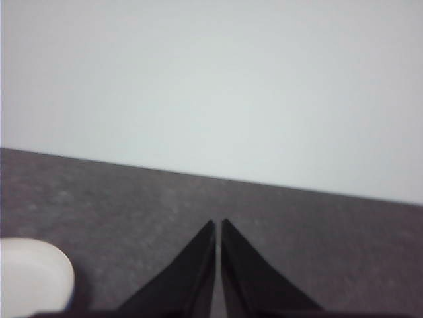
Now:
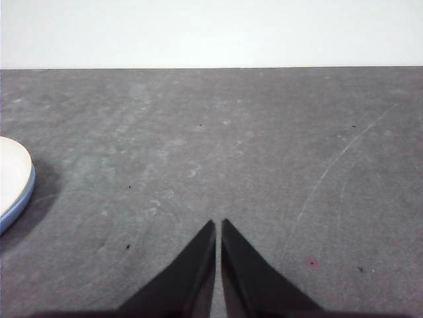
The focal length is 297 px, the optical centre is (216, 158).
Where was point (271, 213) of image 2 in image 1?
out of view
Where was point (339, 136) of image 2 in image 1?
[347, 280]
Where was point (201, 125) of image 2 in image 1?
hidden
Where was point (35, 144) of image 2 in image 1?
[73, 247]
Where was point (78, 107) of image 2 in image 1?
[115, 209]
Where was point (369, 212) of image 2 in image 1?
out of view
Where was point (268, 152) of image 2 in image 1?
hidden
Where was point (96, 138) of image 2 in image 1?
[127, 247]
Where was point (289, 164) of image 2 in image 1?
hidden
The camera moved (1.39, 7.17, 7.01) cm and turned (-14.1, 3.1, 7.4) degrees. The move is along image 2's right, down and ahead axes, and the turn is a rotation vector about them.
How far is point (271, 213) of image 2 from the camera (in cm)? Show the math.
Same point in image 1: out of view, so can't triangulate
Estimated depth: about 29.7 cm
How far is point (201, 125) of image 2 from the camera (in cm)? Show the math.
Same point in image 1: hidden, so can't triangulate
Estimated depth: about 46.2 cm
